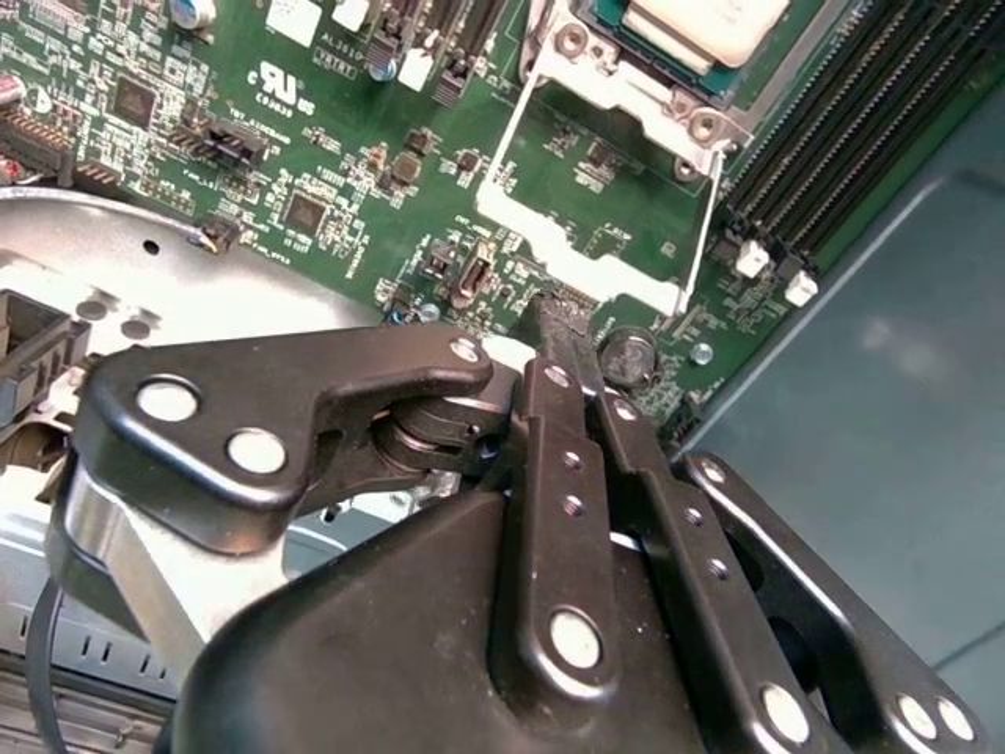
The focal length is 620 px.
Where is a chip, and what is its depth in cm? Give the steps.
Pixel: (134, 102)
Opposite edges: (127, 119), (142, 85)
Span in the image = √((142 − 127)² + (119 − 85)²) = 37 px
Actual span ≈ 1.2 cm
Depth = focal length × actual span ÷ span in the image = 620 × 1.2 ÷ 37 = 20.1 cm
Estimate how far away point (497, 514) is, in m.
0.08
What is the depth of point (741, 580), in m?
0.09
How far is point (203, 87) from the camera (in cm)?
18.5
